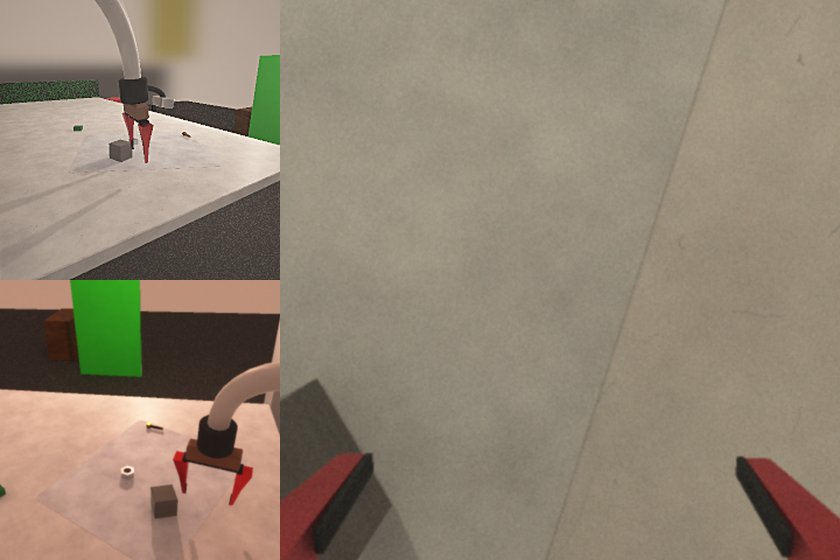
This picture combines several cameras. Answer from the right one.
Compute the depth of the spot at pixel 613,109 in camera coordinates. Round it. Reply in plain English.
The spot at pixel 613,109 is at a depth of 16 centimeters.
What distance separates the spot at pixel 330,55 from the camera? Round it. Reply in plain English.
The spot at pixel 330,55 has a depth from the camera of 16 centimeters.
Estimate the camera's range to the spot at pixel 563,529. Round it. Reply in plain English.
The z-distance from the camera to the spot at pixel 563,529 is 18 centimeters.
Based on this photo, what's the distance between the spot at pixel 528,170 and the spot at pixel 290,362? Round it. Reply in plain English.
The actual distance between the spot at pixel 528,170 and the spot at pixel 290,362 is close to 10 centimeters.
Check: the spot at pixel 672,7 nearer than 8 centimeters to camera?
No.
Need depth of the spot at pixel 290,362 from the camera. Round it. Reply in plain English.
The spot at pixel 290,362 has a depth from the camera of 17 centimeters.
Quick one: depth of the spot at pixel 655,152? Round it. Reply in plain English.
Along the camera's viewing axis, the spot at pixel 655,152 is 16 centimeters out.
